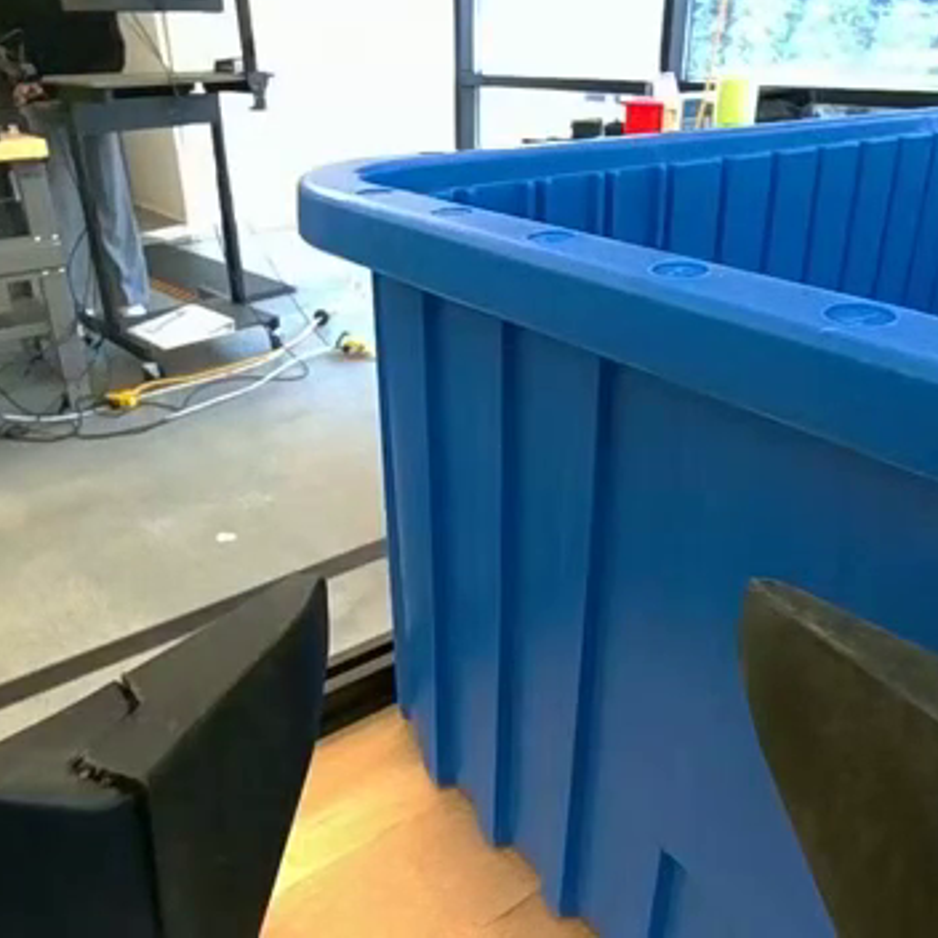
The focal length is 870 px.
In the robot's wrist image, does the tool tip move up or down to aim at the bin at (872,361)?
Answer:
up
Which way is the bin at (872,361) from the gripper, left or right?
Answer:
right
How far off is the bin at (872,361) from whoever took this picture?
Answer:
4.1 inches
